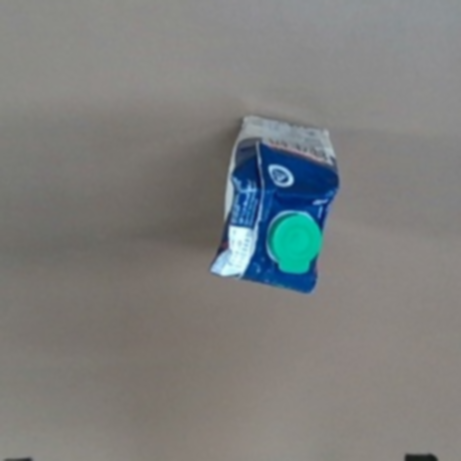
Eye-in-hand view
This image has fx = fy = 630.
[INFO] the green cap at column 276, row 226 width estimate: 0.032 m
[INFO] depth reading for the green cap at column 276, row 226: 0.370 m
